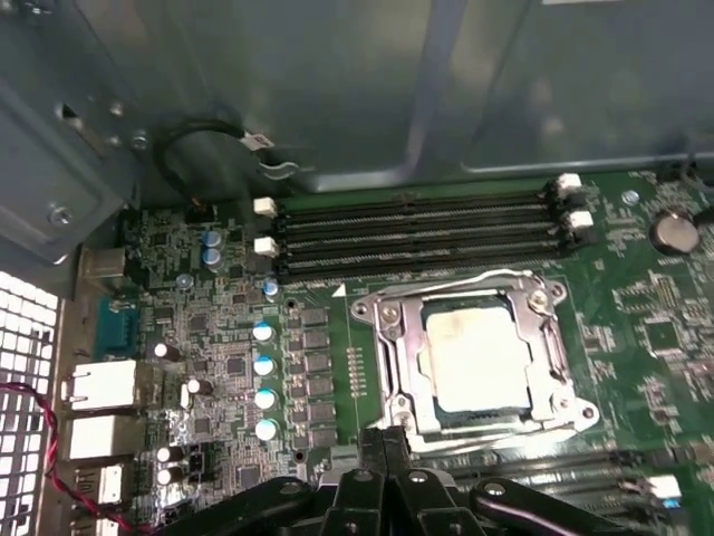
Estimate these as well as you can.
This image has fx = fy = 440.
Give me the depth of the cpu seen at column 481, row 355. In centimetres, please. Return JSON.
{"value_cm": 19.4}
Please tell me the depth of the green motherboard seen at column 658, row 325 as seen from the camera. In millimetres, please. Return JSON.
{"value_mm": 208}
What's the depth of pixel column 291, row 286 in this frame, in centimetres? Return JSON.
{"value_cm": 21.2}
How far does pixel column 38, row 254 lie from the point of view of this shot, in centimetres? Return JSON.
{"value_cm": 15.3}
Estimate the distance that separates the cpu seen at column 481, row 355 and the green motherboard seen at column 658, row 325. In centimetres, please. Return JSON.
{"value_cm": 9.1}
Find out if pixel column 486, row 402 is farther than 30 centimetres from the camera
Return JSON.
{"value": false}
